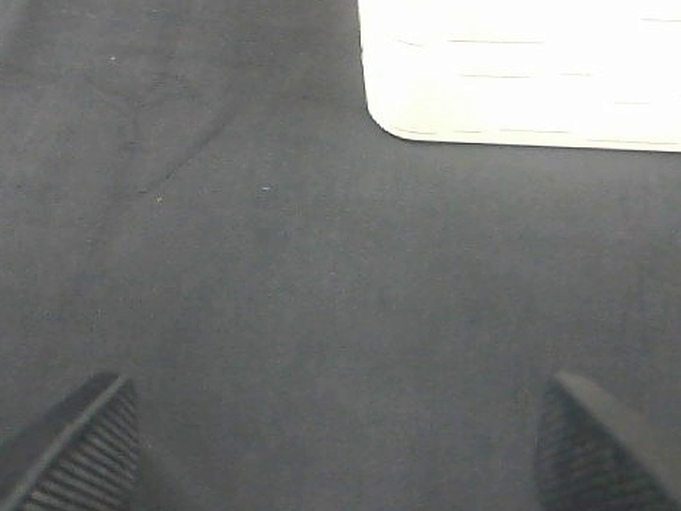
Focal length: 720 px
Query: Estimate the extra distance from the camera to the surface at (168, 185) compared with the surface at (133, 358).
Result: 5.9 centimeters
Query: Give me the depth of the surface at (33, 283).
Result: 38.4 centimeters
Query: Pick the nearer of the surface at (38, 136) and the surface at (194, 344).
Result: the surface at (194, 344)
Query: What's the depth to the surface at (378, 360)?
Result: 36.0 centimeters
